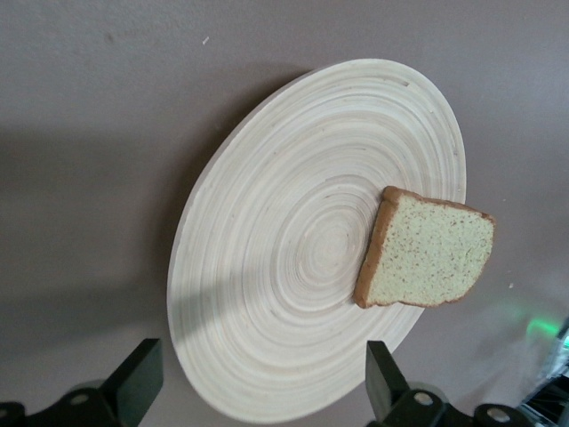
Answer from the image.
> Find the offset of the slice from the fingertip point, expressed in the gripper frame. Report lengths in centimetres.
right: 14.5 cm, up: 1.8 cm, forward: 16.4 cm
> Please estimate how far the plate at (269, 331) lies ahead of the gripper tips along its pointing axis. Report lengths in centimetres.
11.1 cm
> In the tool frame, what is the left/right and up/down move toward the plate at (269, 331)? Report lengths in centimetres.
left: 0.4 cm, down: 4.0 cm
